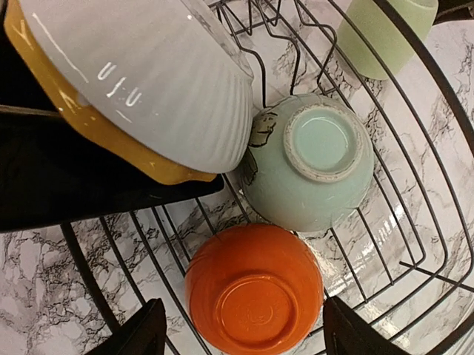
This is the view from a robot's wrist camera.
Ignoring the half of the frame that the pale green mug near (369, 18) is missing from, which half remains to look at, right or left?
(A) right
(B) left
(A) right

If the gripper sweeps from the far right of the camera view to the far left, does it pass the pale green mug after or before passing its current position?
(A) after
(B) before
(B) before

